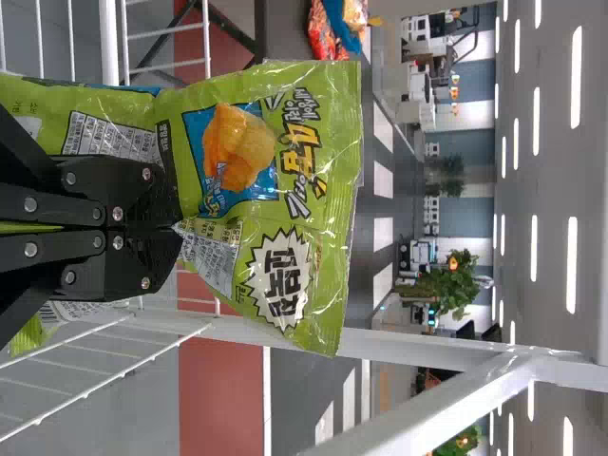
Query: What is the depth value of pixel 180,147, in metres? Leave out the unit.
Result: 0.221
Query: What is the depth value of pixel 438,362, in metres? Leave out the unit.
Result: 0.227
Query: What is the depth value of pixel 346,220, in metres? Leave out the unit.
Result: 0.242
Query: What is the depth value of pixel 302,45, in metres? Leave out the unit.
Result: 1.153
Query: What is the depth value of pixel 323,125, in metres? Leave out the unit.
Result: 0.229
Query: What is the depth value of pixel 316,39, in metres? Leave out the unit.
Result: 1.192
